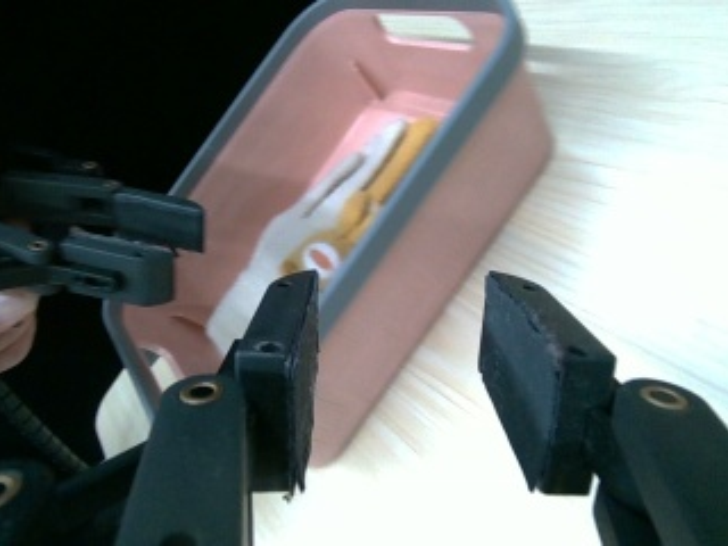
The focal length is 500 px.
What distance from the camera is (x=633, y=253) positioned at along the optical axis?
0.767ft

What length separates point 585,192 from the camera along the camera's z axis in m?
0.26

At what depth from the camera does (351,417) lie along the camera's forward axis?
0.871ft

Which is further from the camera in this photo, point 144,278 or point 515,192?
point 515,192

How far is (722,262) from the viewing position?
0.692 feet

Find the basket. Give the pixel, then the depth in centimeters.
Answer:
(462, 171), 23.3 centimeters

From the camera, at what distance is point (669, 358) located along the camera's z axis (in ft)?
0.68

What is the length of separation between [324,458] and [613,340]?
0.16 meters

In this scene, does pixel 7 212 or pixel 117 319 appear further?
pixel 117 319

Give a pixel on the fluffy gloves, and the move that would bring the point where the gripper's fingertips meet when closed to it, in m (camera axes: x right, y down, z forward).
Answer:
[349, 214], offset (-0.015, -0.041, 0.186)

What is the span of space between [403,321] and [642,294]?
11.1 centimetres

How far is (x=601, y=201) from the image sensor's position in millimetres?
254

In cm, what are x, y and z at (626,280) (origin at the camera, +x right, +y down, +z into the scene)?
(12.1, 0.4, 23.0)

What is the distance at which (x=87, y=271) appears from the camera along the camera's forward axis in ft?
0.61

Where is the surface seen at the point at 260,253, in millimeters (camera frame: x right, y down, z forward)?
(-68, -13, 322)

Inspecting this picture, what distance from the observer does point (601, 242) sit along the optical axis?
0.24 meters

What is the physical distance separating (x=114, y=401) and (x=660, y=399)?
46.6 cm

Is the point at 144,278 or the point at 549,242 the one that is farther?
the point at 549,242

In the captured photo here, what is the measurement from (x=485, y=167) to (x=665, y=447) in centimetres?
20.0
